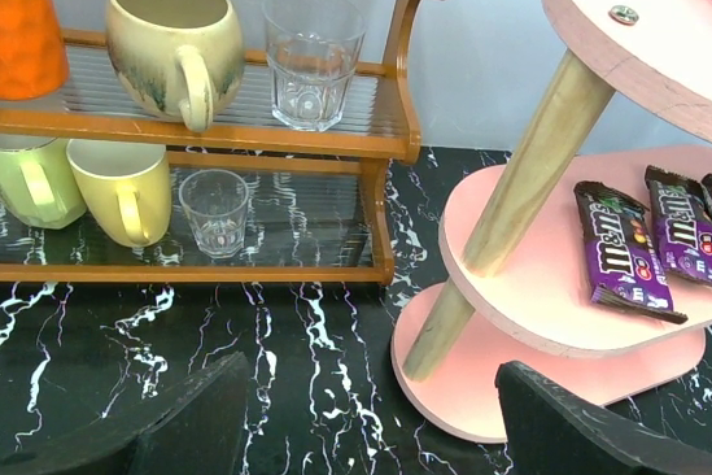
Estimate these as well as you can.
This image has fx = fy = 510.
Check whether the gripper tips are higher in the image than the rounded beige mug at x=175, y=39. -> No.
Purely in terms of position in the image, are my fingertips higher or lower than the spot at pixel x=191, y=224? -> In the image, the fingertips appear lower than the spot at pixel x=191, y=224.
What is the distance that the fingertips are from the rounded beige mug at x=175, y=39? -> The distance separating the rounded beige mug at x=175, y=39 from the fingertips is 12.6 in.
